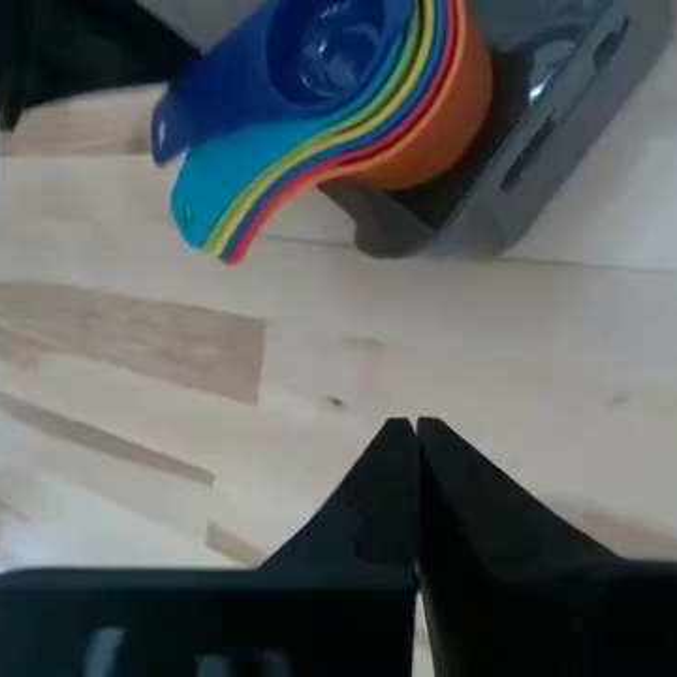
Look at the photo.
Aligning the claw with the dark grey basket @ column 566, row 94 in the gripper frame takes 7.2 cm to the right and 6.4 cm up.
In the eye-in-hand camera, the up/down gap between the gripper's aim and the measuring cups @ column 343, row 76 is 6.9 cm up.
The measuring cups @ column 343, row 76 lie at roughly 21.4 cm from the camera.
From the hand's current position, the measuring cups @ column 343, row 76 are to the left.
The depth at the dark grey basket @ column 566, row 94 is 23.4 cm.
